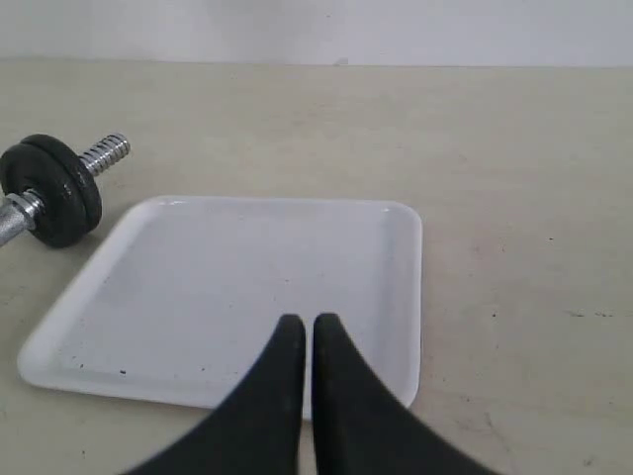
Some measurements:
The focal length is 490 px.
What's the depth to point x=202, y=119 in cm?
59.9 cm
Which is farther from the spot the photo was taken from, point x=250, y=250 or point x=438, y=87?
point x=438, y=87
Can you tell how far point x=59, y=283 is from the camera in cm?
39.4 cm
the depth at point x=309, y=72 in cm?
67.4 cm
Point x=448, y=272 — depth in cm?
35.2 cm
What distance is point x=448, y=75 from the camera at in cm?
61.2 cm
